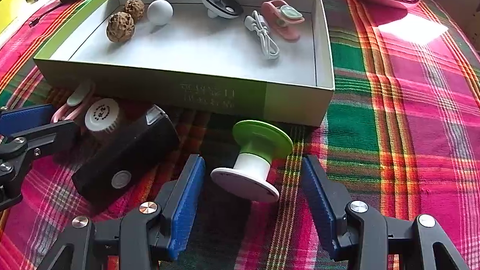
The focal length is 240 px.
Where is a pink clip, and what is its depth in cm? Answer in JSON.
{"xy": [281, 17], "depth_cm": 20.0}
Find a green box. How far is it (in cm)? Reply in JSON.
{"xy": [198, 63], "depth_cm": 18.9}
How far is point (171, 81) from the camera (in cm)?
13.7
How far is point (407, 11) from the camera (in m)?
0.281
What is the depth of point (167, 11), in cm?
21.5
